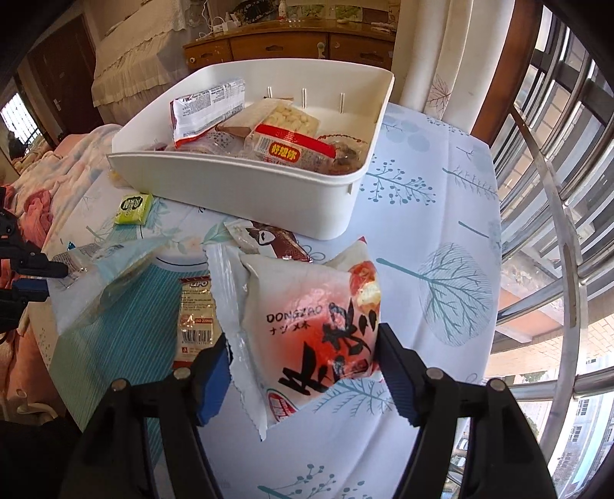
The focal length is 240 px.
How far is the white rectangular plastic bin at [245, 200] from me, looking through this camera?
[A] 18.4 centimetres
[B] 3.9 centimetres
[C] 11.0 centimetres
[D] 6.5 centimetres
[A]
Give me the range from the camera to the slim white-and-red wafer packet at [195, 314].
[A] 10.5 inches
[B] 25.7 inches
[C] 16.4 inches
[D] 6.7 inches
[D]
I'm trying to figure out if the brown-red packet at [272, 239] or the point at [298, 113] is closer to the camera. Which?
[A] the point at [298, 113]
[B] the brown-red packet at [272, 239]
[B]
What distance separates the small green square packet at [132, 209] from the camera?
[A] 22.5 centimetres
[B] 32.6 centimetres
[A]
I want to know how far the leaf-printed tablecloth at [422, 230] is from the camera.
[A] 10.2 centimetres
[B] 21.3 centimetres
[B]
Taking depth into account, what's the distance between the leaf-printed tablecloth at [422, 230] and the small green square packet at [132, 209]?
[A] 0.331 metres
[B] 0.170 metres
[A]
